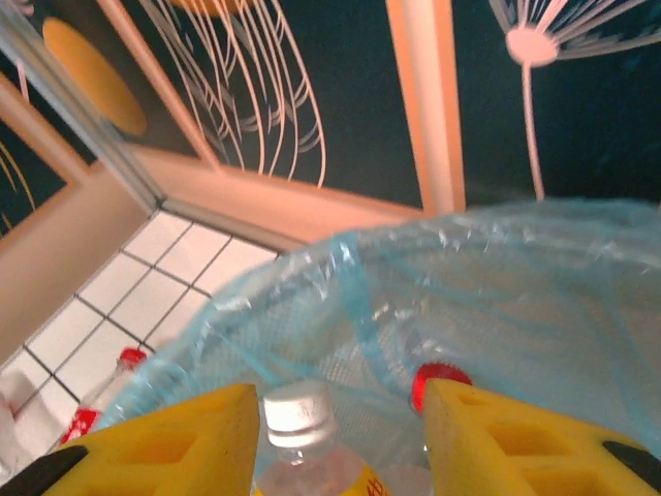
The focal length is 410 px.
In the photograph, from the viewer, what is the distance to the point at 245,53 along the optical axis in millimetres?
368

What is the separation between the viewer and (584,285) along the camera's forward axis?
0.459 feet

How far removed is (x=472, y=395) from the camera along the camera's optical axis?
8.0 centimetres

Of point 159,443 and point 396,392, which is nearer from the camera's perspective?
point 159,443

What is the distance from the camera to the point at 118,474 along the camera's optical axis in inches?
2.26

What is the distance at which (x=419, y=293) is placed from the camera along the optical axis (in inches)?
6.54

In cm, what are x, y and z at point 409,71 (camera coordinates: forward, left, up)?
(28.9, -5.7, 12.9)

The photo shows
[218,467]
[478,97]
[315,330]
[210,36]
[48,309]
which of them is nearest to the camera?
[218,467]

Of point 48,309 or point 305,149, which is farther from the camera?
point 48,309

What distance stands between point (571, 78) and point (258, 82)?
0.267 metres

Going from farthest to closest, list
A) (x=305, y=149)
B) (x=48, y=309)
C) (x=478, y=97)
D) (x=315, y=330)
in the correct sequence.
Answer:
(x=48, y=309)
(x=305, y=149)
(x=478, y=97)
(x=315, y=330)

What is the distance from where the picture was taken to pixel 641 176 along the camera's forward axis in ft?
0.835

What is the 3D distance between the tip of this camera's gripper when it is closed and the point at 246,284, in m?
0.081

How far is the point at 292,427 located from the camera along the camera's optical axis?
0.565 ft

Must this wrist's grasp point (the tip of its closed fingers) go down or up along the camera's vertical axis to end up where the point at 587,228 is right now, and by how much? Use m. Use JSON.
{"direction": "up", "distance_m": 0.042}

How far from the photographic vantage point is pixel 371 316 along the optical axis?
175 mm

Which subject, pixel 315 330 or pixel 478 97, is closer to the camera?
pixel 315 330

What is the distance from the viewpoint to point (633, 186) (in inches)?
10.35

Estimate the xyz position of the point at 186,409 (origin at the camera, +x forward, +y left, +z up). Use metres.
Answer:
(0.076, 0.027, -0.029)

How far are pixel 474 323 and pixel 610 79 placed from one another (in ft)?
0.539

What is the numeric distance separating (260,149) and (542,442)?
45.4 centimetres

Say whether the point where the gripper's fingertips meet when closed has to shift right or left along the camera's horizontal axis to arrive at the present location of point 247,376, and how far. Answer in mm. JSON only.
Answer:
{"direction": "left", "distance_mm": 36}

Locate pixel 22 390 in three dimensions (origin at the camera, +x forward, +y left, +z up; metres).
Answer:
(0.566, 0.432, -0.193)

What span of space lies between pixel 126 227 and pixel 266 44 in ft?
1.866

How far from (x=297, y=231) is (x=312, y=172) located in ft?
0.494

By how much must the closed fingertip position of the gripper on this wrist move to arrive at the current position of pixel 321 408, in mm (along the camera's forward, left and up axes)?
(85, 6, -34)

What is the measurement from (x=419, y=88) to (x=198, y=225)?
0.488m
